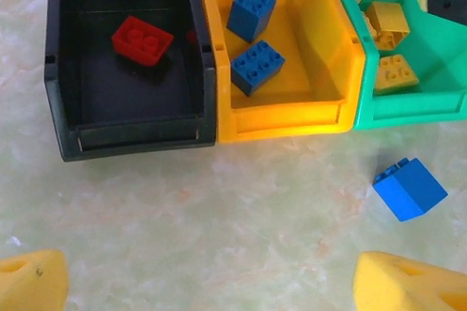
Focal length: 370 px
If the arm slides the small blue square brick at [258, 63] to the right in the image, does that move it toward or away from the blue lego at [407, 187]?

Toward.

To push the blue lego at [407, 187] away from the small blue square brick at [258, 63], which side of the blue lego at [407, 187] does my hand go on, right or left, from the camera's view?

Left.

In a top-to-bottom list of what's in the photo, would the blue lego at [407, 187] be placed ahead of the small blue square brick at [258, 63]?

No.

If the photo were a map with north at the top, would the blue lego at [407, 187] be north of the small blue square brick at [258, 63]?

No.

